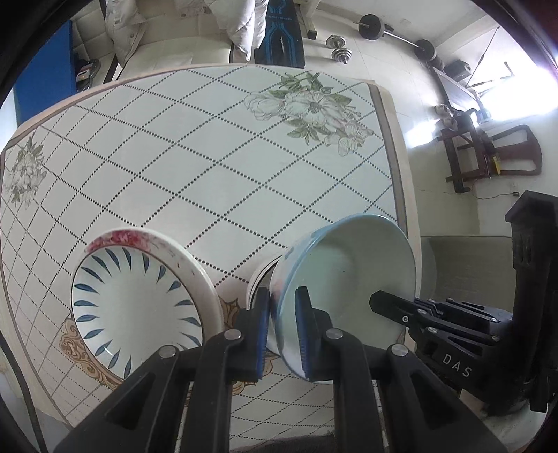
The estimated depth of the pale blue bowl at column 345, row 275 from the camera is 17.3 cm.
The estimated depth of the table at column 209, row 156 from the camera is 23.6 cm.
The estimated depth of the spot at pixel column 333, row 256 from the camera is 16.9 cm.
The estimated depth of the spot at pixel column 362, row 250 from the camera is 16.6 cm.
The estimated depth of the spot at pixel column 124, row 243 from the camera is 17.7 cm.
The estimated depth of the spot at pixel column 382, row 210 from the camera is 29.6 cm.
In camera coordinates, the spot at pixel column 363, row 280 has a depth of 17.2 cm.
